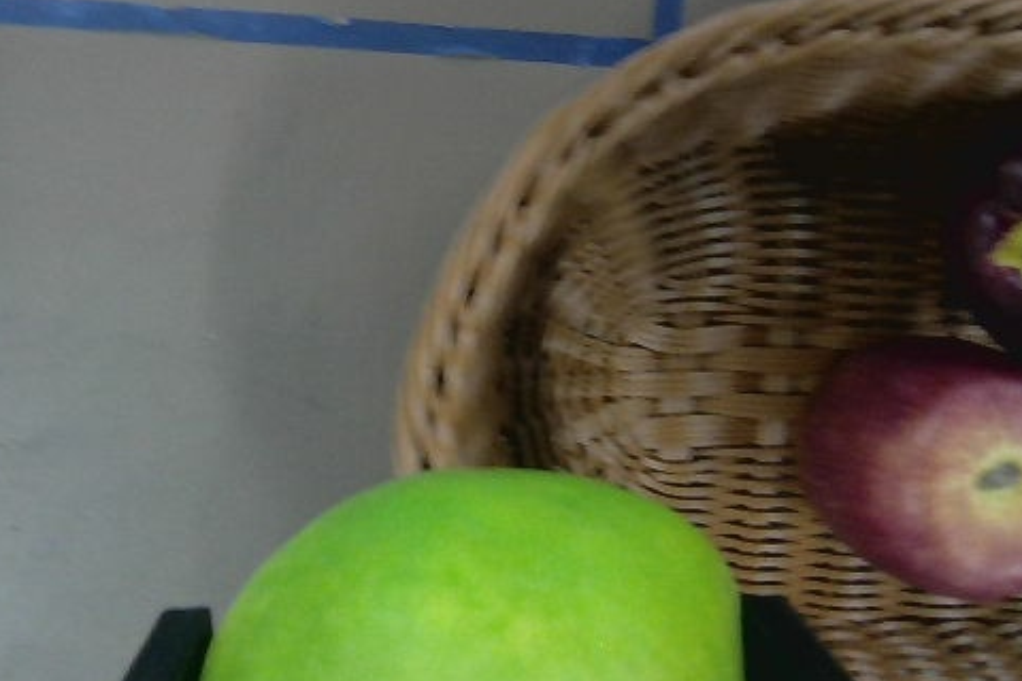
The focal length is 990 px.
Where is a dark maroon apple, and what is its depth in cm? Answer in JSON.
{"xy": [935, 439], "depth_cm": 27.2}
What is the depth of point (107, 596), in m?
0.338
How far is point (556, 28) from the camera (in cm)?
32.4
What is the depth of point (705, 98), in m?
0.283
